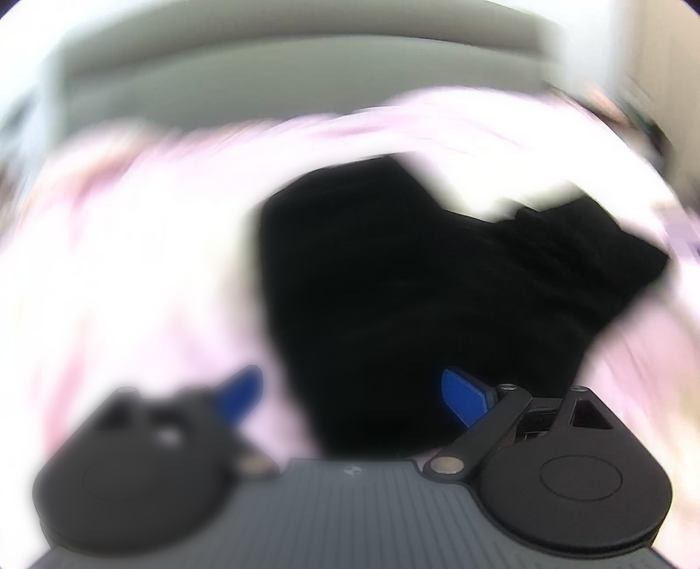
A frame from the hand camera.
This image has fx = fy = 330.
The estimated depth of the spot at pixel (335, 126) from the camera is 24.9 inches.
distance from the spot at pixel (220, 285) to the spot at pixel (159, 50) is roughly 35.2 inches
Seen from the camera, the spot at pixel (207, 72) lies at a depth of 27.7 inches.
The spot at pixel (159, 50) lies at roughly 25.0 inches from the camera.
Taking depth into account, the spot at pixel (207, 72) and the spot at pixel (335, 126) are 18.5 inches apart.
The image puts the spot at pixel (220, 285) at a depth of 12.8 inches.
